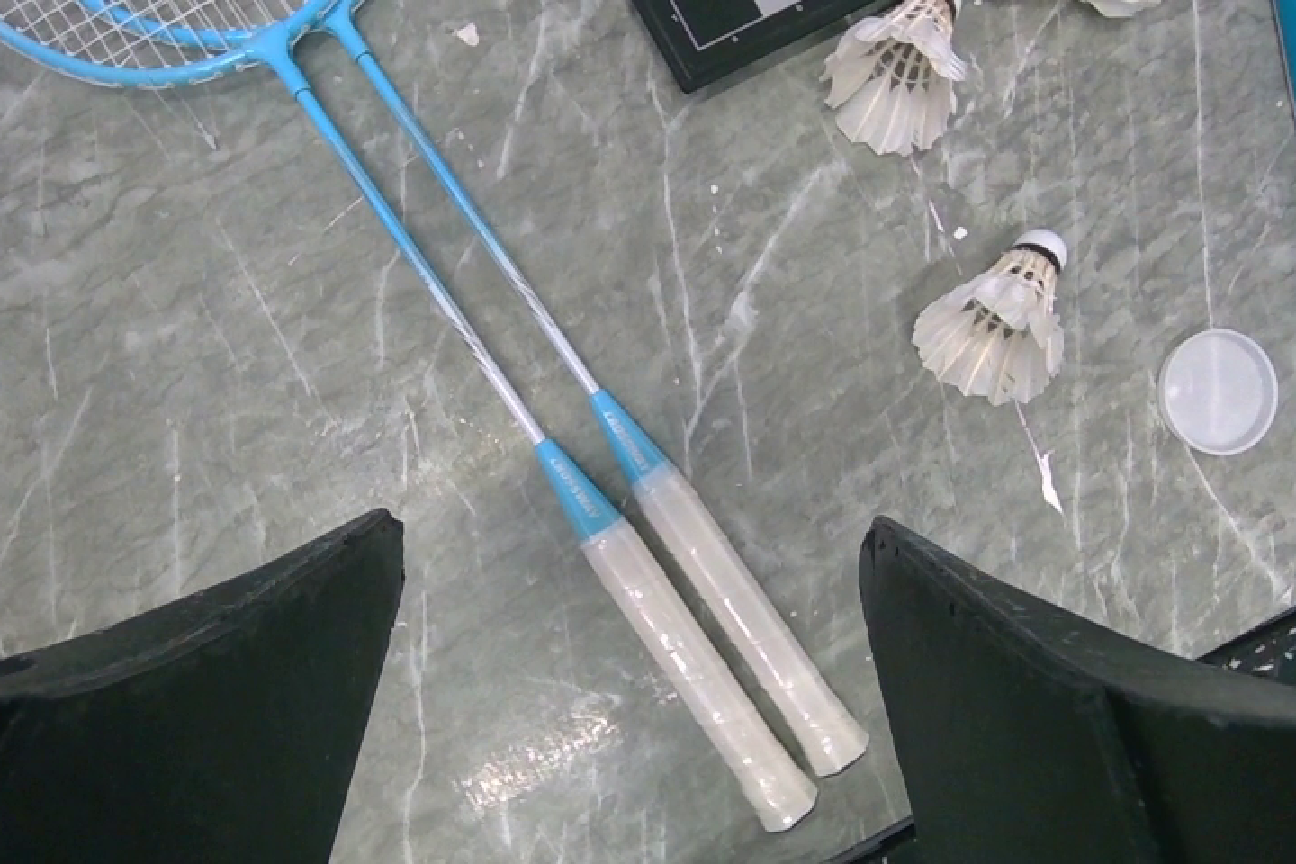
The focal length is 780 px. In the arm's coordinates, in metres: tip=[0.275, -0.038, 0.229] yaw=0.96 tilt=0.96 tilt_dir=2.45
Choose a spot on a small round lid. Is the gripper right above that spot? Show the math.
Small round lid: pixel (1217, 386)
Where the gripper would land: (594, 505)
Gap right in the image ~ 0.331 m
Gap up in the image ~ 0.066 m
Image right, in the arm's axes = (cos(yaw), sin(yaw)) = (cos(0.96), sin(0.96)) = (0.574, 0.819)
Image up, in the arm's axes = (-sin(yaw), cos(yaw)) = (-0.819, 0.574)
Move = gap right * image right + gap up * image up = 0.331 * (0.574, 0.819) + 0.066 * (-0.819, 0.574) = (0.136, 0.309) m
Goal = tip + move = (0.275, -0.038) + (0.136, 0.309) = (0.411, 0.271) m
Distance to move = sqrt(0.136**2 + 0.309**2) = 0.338 m
Lined up (within 0.02 m)? 0.338 >= 0.02, so no
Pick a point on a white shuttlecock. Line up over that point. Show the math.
White shuttlecock: pixel (1016, 333)
Where the gripper would land: (594, 505)
Gap right in the image ~ 0.193 m
Gap up in the image ~ 0.082 m
Image right, in the arm's axes = (cos(yaw), sin(yaw)) = (cos(0.96), sin(0.96)) = (0.574, 0.819)
Image up, in the arm's axes = (-sin(yaw), cos(yaw)) = (-0.819, 0.574)
Move = gap right * image right + gap up * image up = 0.193 * (0.574, 0.819) + 0.082 * (-0.819, 0.574) = (0.044, 0.205) m
Goal = tip + move = (0.275, -0.038) + (0.044, 0.205) = (0.319, 0.167) m
Distance to move = sqrt(0.044**2 + 0.205**2) = 0.210 m
Lined up before the move (within 0.02 m)? 0.210 >= 0.02, so no
